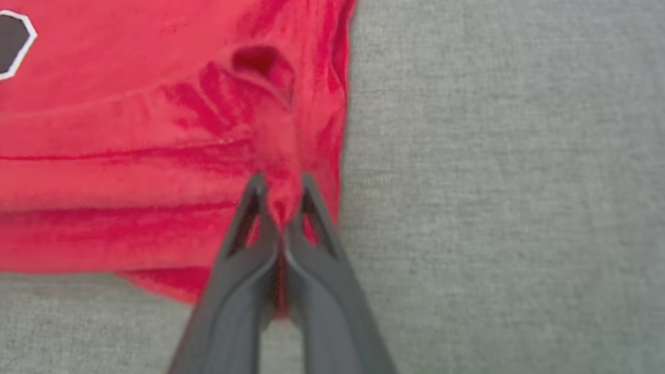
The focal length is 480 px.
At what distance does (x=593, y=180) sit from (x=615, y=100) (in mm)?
31

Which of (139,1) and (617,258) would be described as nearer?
(617,258)

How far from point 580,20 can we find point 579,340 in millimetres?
113

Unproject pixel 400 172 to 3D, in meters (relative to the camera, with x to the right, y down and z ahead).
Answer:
(0.022, -0.005, 0.158)

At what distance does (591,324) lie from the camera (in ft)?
0.46

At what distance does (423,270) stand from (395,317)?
16mm

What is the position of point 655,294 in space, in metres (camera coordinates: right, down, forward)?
(0.088, 0.029, 0.142)

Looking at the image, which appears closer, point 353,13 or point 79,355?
point 79,355

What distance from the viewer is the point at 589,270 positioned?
14.5cm

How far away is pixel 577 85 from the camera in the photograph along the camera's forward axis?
168 mm

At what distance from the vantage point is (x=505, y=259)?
14.7cm

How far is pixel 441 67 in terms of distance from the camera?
17.3cm

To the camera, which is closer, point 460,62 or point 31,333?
point 31,333

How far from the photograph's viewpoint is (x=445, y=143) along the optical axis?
0.531 ft

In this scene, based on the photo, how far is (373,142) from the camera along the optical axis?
163 mm

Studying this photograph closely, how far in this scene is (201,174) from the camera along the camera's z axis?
0.462ft

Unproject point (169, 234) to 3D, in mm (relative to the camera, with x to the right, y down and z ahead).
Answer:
(-51, 15, 146)

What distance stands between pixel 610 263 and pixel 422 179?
0.06 meters

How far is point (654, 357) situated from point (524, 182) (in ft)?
0.19

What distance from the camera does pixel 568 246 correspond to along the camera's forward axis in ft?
0.48

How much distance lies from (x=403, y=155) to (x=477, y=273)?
0.04 m
